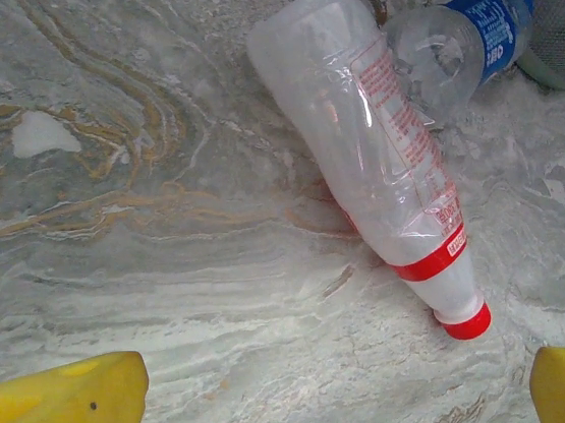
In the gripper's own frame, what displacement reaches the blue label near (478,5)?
right 7.8 centimeters / up 8.5 centimeters / forward 17.9 centimeters

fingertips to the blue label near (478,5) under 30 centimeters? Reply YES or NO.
YES

